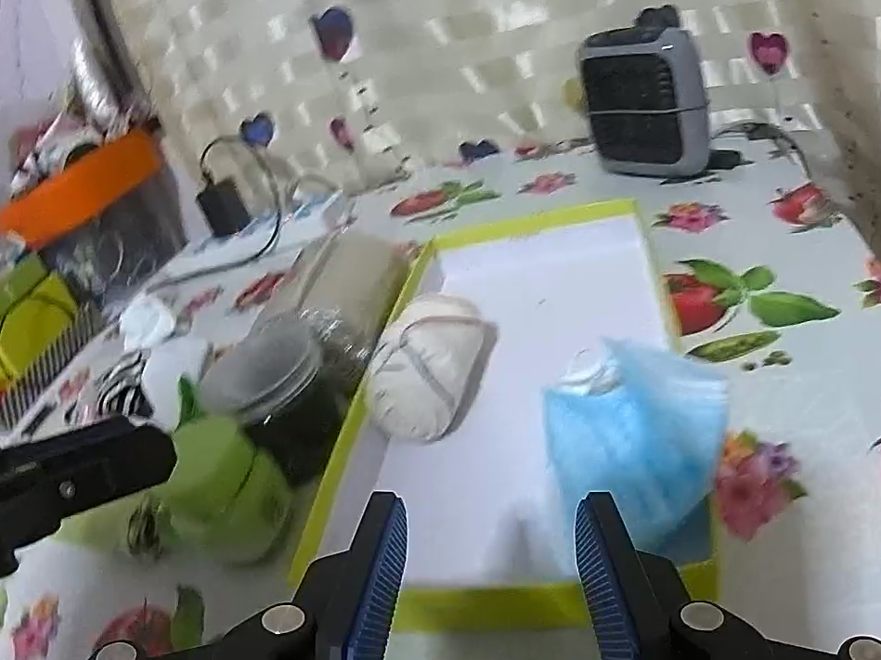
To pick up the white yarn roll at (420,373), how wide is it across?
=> 1.9 in
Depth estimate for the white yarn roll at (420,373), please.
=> 9.9 in
